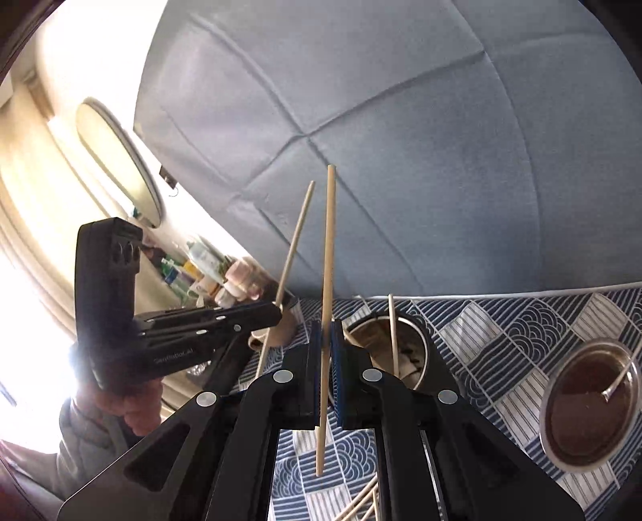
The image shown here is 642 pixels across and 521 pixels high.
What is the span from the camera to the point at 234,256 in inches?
25.92

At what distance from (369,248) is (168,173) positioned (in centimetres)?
48.3

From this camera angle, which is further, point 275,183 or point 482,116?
point 275,183

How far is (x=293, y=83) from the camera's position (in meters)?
0.199

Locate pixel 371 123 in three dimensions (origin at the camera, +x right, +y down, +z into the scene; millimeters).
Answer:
(48, -134, 201)

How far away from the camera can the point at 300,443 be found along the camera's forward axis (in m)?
0.331

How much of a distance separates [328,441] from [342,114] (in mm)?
429

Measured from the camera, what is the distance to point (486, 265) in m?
0.264

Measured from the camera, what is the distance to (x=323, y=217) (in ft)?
1.136

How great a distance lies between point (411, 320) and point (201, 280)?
77.5 cm

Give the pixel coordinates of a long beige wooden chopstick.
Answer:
(327, 256)

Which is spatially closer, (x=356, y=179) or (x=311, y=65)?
(x=311, y=65)

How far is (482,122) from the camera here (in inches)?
5.73

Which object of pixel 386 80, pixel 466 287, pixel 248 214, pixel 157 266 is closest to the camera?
pixel 386 80

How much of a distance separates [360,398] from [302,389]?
1.9cm

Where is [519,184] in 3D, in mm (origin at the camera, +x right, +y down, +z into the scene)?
(186, -76, 165)

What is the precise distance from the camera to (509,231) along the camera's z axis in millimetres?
208

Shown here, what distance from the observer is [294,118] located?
234 mm
